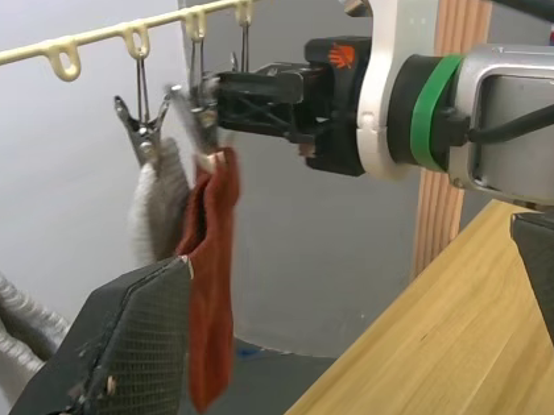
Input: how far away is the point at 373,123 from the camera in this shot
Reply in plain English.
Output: Approximately 209 mm.
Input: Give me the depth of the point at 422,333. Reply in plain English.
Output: Close to 392 mm.
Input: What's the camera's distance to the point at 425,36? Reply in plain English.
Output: Approximately 217 mm.
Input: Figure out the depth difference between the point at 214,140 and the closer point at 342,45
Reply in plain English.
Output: by 34 mm
